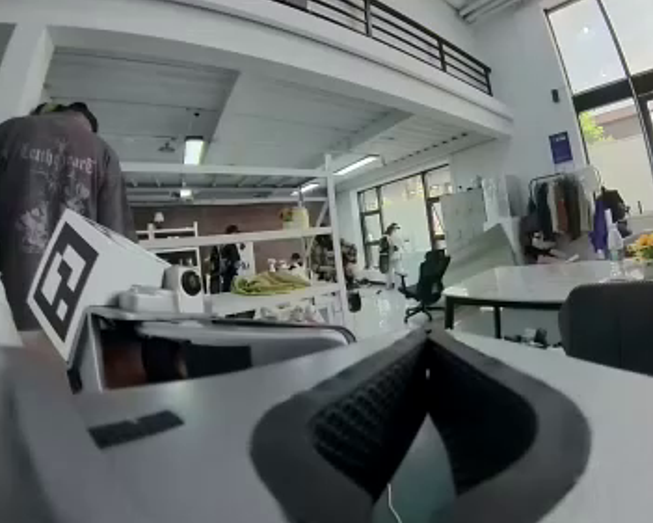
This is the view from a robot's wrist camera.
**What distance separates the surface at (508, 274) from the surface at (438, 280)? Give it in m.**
2.37m

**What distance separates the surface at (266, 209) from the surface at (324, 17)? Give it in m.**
4.63m

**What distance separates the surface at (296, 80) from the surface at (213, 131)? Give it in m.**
1.94m

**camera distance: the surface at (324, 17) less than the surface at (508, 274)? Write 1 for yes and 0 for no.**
0

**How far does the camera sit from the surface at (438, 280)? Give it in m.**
3.74m

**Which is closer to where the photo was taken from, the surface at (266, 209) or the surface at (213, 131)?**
the surface at (213, 131)

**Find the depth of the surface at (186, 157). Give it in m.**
3.53m

